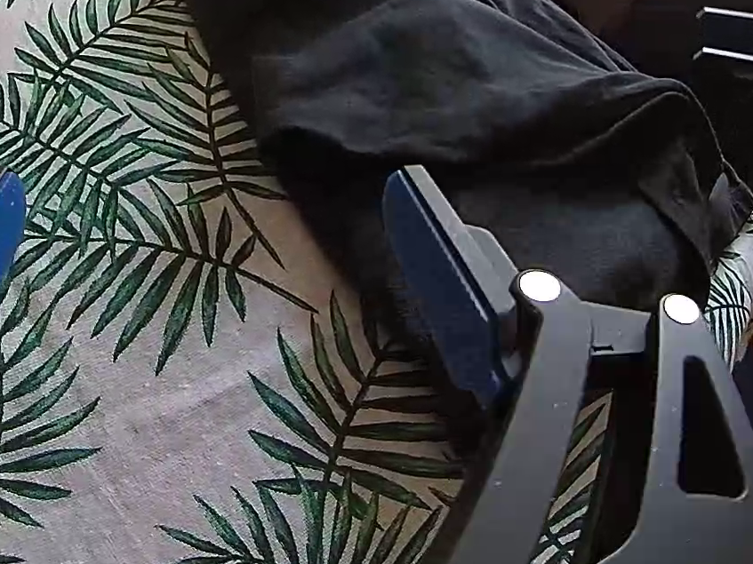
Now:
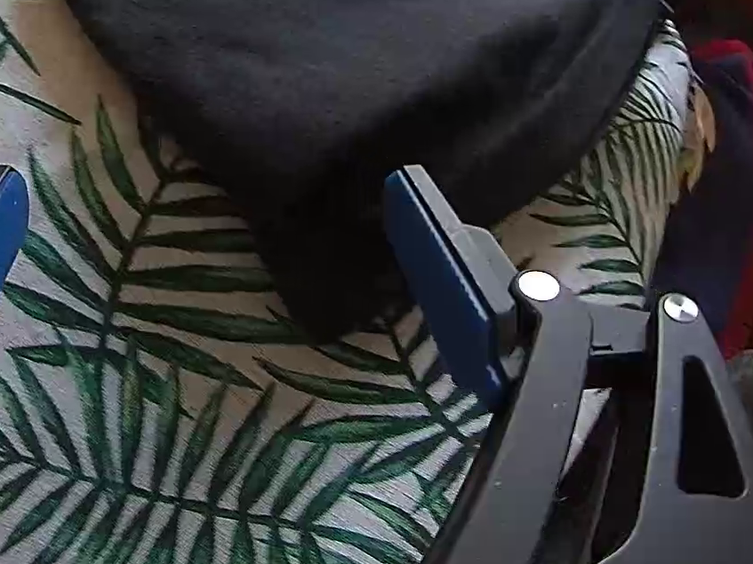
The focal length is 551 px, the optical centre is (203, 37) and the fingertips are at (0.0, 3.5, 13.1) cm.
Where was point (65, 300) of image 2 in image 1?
[302, 446]
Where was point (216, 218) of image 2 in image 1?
[414, 388]
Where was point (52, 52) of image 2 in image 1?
[294, 251]
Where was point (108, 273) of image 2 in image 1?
[335, 427]
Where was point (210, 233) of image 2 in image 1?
[409, 398]
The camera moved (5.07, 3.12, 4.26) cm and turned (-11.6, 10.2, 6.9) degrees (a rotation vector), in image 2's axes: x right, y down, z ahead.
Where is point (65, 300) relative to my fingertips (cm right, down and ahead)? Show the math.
Same point in image 1: (302, 446)
Lens distortion: too large to triangulate
Estimated depth ~ 11.8 cm
Right of the camera ~ -3.3 cm
Down from the camera ~ 6.3 cm
From the fingertips = (right, down, depth) - fingertips = (-3.3, 6.3, 11.8) - (0.0, 3.5, 13.1) = (-3.3, 2.8, -1.3) cm
Would closing now pinch that exact spot? no
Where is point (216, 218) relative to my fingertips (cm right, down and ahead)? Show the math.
Same point in image 1: (414, 388)
Lens distortion: too large to triangulate
Estimated depth ~ 13.8 cm
Right of the camera ~ 0.3 cm
Down from the camera ~ 4.7 cm
From the fingertips = (right, down, depth) - fingertips = (0.3, 4.7, 13.8) - (0.0, 3.5, 13.1) = (0.3, 1.2, 0.7) cm
Would closing now pinch that exact spot? maybe
